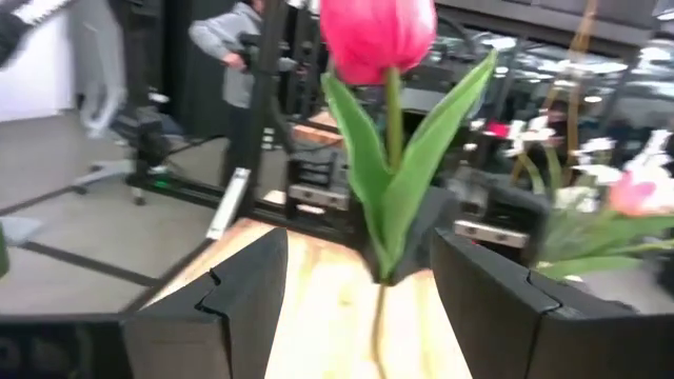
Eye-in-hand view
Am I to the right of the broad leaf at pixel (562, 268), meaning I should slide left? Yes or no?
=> no
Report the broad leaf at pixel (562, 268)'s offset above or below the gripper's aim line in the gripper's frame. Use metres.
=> 0.162 down
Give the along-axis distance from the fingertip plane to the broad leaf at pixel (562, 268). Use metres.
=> 0.226
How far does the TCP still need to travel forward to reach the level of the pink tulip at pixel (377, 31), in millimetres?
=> 24
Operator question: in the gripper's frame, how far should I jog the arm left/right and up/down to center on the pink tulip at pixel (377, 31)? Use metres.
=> 0.003 to the right, 0.064 up
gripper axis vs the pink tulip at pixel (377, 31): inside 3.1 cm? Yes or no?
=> no
